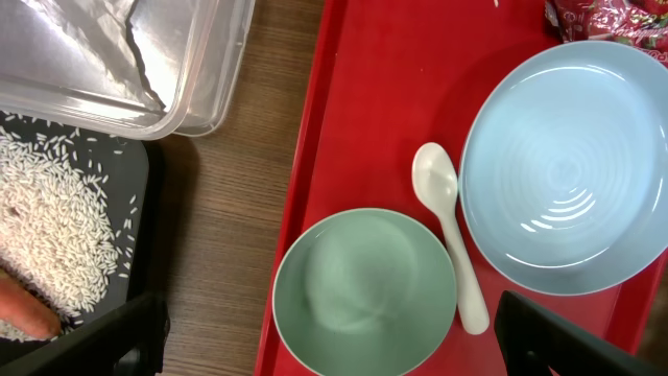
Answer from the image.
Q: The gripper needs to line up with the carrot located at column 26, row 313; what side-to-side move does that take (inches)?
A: In the left-right direction, the carrot located at column 26, row 313 is displaced from the claw by 8.3 inches to the left.
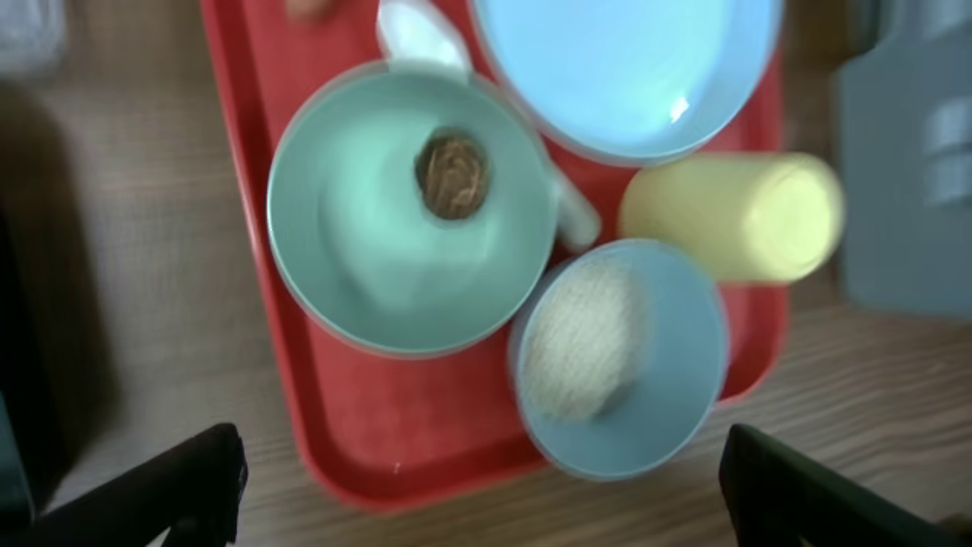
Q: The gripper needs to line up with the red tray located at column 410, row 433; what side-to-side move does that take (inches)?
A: In the left-right direction, the red tray located at column 410, row 433 is displaced from the claw by 1.6 inches to the left.
